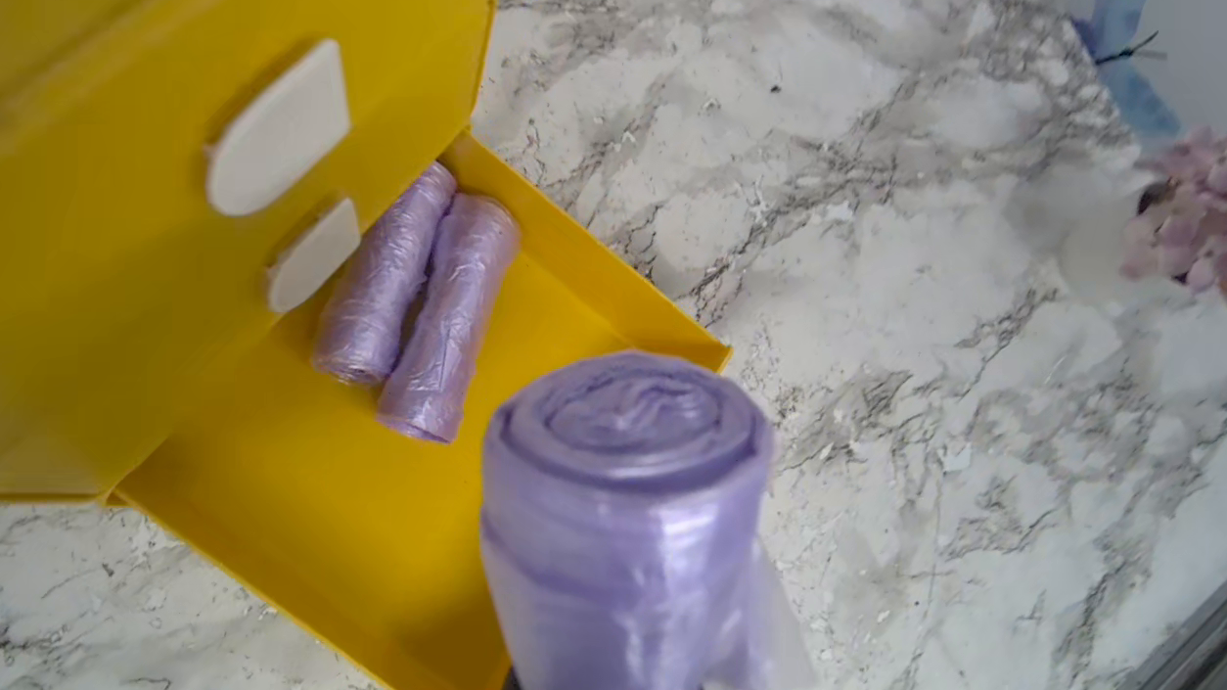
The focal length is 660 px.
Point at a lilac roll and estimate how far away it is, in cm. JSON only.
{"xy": [477, 237], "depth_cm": 30.2}
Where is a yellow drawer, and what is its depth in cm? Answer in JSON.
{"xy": [328, 510], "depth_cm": 29.0}
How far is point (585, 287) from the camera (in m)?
0.329
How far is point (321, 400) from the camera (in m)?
0.299
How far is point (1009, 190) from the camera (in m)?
0.450
